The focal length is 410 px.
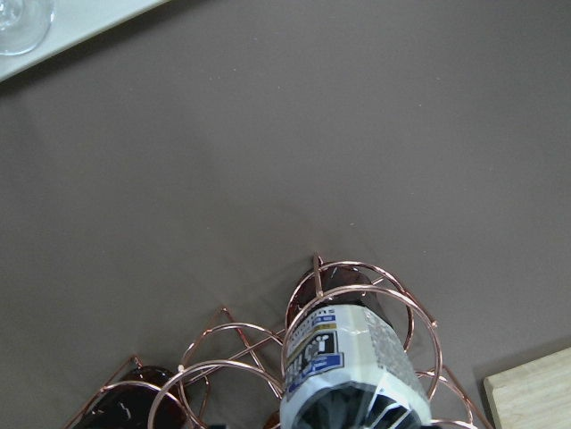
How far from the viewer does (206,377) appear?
0.35 meters

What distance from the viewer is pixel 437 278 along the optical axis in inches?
13.41

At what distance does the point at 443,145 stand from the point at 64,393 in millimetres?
376

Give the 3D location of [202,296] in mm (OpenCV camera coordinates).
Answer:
(-69, 68, 339)

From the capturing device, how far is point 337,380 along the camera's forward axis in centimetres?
17.0

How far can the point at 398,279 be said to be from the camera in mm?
339

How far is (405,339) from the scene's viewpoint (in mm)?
349

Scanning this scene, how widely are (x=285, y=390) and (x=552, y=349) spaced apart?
0.28 m

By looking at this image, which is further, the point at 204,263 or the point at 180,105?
the point at 204,263

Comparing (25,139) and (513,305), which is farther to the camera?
(513,305)

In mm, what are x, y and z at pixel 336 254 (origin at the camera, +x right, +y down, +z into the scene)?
(41, 33, 335)

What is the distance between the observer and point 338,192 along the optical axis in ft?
1.07

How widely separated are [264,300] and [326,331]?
14.6 cm

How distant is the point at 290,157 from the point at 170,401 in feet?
0.66

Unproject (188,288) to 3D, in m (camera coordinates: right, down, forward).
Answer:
(-0.080, 0.061, 0.337)

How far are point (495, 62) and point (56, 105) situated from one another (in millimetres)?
331

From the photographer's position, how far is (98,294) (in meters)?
0.34

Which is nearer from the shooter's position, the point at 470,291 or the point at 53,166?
the point at 53,166

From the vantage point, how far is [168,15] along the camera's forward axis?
0.30 m

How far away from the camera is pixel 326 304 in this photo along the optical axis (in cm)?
24.3

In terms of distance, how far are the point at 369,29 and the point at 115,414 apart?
12.80 inches
